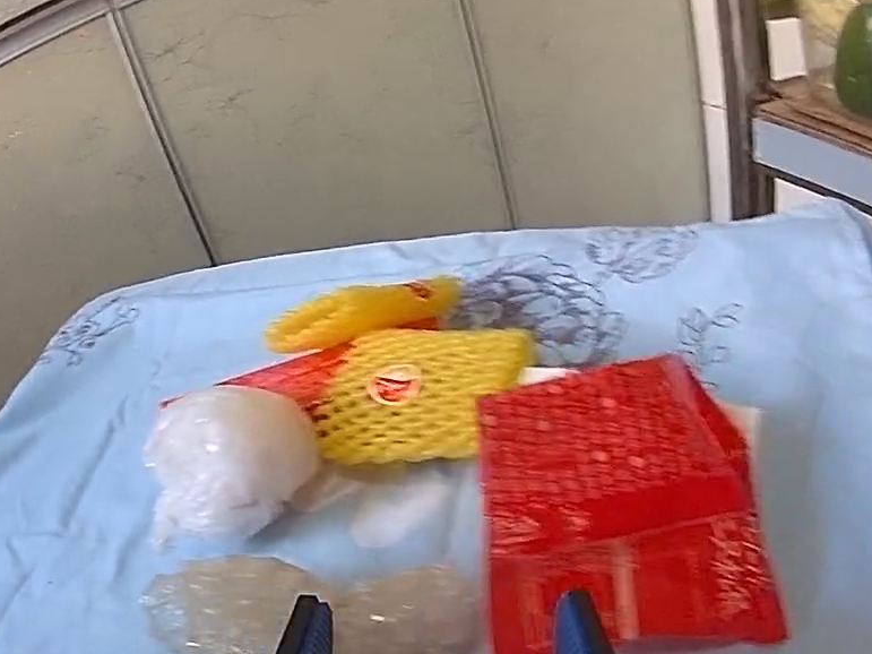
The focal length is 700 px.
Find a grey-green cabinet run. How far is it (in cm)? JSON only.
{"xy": [20, 198], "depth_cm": 63.8}
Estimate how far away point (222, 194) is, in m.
0.74
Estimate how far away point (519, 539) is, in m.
0.16
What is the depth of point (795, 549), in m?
0.20
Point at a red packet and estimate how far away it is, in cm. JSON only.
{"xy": [618, 479], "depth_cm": 16.6}
